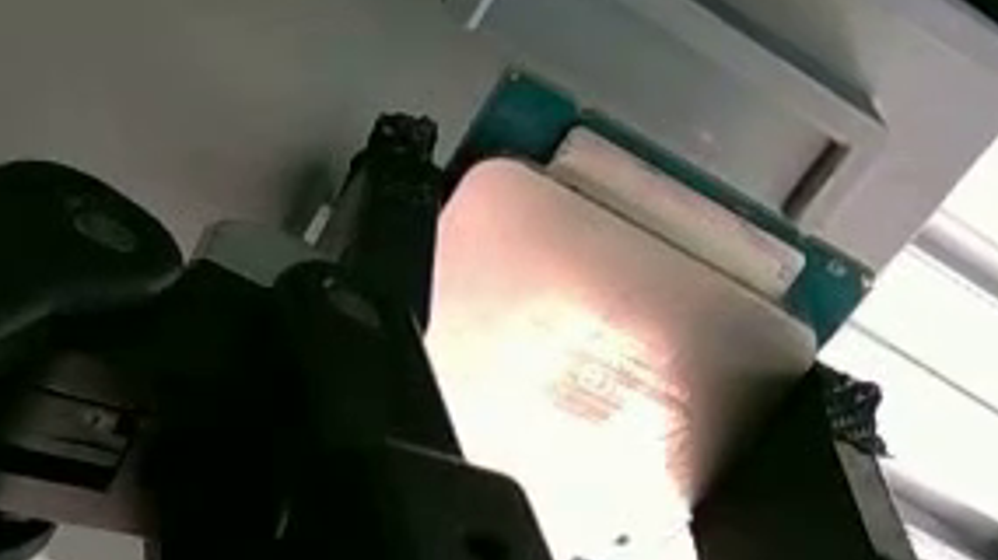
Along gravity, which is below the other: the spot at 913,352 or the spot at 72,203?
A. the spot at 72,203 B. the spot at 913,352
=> B
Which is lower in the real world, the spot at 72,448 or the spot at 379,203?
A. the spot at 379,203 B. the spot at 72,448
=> A
